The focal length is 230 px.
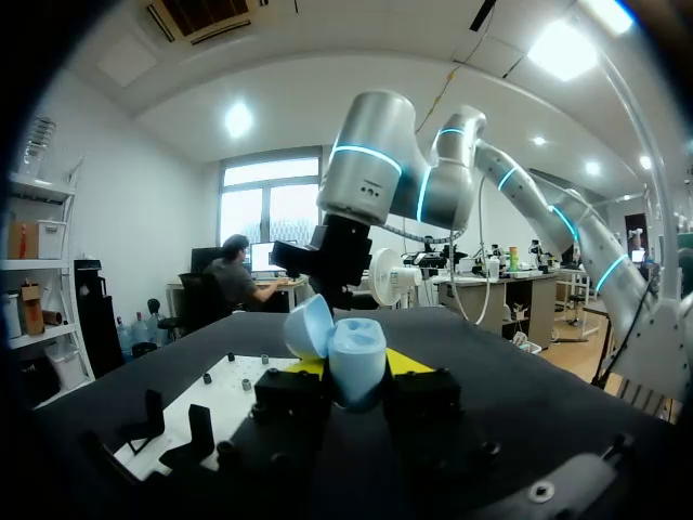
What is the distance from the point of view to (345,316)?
642 mm

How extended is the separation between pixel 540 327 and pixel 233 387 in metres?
2.04

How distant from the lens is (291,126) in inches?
86.42

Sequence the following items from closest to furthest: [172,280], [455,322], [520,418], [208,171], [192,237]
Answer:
[520,418], [455,322], [172,280], [192,237], [208,171]

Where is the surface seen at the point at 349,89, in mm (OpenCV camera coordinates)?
(-67, -1634, 1663)

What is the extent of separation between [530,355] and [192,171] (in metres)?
3.63

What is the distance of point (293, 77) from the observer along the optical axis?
1411 millimetres

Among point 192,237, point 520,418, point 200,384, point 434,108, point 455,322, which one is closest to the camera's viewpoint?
point 520,418

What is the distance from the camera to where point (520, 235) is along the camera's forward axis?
8.924ft

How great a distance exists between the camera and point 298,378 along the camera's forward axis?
0.08 meters

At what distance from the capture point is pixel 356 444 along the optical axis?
14.7cm

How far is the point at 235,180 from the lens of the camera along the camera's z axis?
289.0 cm

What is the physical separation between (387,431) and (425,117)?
2737 mm

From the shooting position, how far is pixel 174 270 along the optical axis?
2123 millimetres

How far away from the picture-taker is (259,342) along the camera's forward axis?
402mm

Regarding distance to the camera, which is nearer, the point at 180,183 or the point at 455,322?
the point at 455,322

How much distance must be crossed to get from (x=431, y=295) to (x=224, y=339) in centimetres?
210.9

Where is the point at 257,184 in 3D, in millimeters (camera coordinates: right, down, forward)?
(-1408, -1135, 2879)

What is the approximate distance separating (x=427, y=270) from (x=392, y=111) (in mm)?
1641

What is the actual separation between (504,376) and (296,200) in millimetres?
3046

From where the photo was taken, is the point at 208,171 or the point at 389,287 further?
the point at 208,171

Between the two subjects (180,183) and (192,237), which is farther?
(192,237)

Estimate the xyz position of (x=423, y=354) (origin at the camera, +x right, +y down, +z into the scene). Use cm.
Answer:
(10.9, 14.6, 33.8)
